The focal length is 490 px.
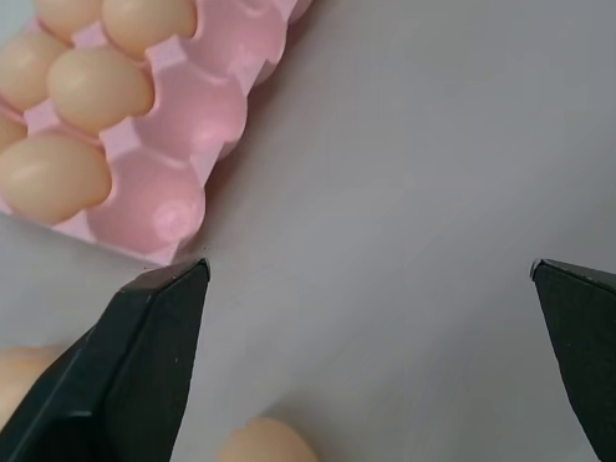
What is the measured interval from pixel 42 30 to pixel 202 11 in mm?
83

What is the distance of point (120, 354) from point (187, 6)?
8.42 inches

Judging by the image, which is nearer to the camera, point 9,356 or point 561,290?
point 561,290

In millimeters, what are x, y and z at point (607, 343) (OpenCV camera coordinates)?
(48, 18, 75)

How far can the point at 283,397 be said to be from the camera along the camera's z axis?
0.592ft

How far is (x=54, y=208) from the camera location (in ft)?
0.676

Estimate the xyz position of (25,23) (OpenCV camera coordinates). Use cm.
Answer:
(-16.9, -12.5, 30.1)

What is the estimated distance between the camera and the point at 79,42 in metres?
0.242

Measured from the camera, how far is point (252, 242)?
0.216 metres

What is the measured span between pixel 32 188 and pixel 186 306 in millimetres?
149

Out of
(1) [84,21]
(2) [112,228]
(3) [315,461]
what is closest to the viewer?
(3) [315,461]

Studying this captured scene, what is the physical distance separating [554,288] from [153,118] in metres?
0.186

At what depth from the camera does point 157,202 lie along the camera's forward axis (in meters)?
0.221

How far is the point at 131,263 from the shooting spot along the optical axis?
0.736 feet

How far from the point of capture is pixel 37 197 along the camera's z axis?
20.4cm

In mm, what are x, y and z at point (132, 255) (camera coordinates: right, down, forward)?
(-73, 11, 206)

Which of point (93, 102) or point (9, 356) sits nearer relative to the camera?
point (9, 356)

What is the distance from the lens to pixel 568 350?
0.089 metres

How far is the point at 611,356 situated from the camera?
7.4 centimetres

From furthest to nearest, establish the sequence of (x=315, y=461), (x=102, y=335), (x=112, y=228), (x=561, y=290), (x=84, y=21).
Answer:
(x=84, y=21), (x=112, y=228), (x=315, y=461), (x=561, y=290), (x=102, y=335)

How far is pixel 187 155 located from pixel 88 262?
0.221 feet

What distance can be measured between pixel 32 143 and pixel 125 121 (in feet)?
0.124

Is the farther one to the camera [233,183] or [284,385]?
[233,183]
